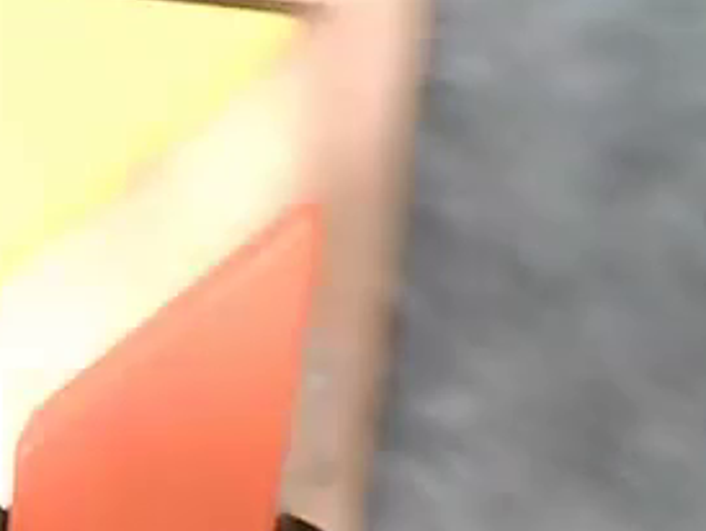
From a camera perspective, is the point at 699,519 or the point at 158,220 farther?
the point at 699,519

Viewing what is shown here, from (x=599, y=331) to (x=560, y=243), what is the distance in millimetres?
14

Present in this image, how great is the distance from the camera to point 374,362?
6.52 inches

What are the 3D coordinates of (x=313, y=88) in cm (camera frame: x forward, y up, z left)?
(15.6, 2.3, 0.5)

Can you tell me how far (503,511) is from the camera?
0.18 metres

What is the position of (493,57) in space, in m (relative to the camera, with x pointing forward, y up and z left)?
(0.163, 0.027, -0.018)

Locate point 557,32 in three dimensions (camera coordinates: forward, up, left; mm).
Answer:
(164, 30, -26)

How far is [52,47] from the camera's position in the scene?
0.480ft

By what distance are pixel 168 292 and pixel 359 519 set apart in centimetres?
4.4

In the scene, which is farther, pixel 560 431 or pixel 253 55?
pixel 560 431

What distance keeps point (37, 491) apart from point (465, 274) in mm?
75

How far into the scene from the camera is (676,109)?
6.65 inches

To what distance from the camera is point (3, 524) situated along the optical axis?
0.12 metres

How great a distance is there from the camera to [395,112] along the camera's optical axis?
162 mm

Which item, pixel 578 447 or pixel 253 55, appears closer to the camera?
pixel 253 55

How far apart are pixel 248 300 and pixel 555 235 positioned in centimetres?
6.9

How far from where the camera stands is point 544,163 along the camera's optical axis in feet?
0.55

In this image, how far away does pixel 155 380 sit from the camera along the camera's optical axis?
0.11 meters

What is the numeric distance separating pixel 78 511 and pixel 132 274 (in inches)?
1.92

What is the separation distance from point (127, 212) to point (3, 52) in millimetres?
26

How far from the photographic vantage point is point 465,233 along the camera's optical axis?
0.550ft
